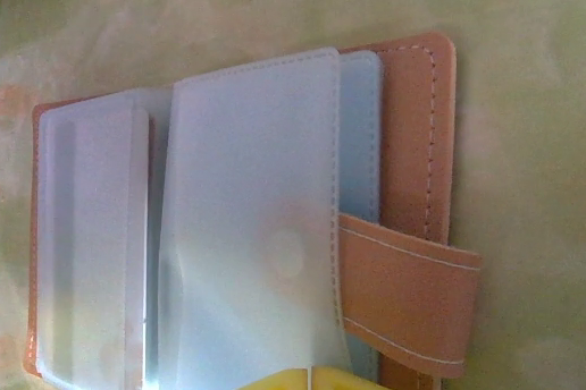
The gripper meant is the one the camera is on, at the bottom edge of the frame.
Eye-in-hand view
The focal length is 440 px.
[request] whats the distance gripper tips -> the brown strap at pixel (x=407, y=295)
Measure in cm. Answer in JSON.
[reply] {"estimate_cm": 3.3}
